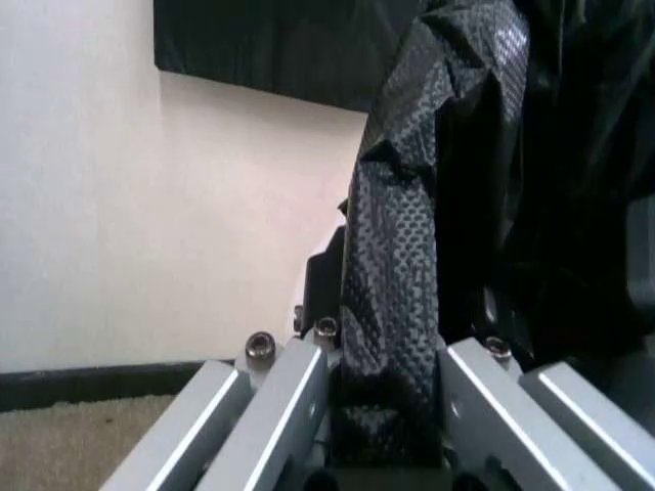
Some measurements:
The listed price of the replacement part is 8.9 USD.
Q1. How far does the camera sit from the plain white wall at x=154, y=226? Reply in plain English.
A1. The plain white wall at x=154, y=226 lies at roughly 0.438 meters from the camera.

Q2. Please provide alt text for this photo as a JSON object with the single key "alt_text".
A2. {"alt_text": "A view from a gripper with grey fingers around a shiny, textured black material, with a pale wall in the background."}

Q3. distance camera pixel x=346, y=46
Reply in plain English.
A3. Pixel x=346, y=46 is at a depth of 0.391 meters.

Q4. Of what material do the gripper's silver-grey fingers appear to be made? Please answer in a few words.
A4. Apparently metal, possibly aluminium

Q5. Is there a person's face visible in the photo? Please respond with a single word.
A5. No

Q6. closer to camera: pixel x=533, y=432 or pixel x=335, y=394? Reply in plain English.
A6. Between pixel x=533, y=432 and pixel x=335, y=394, the one closer to the camera is pixel x=533, y=432.

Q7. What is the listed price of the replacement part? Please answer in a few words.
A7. 8.9 USD

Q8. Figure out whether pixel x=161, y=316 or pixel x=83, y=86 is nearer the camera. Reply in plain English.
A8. Of pixel x=83, y=86 and pixel x=161, y=316, nearest the camera position is pixel x=83, y=86.

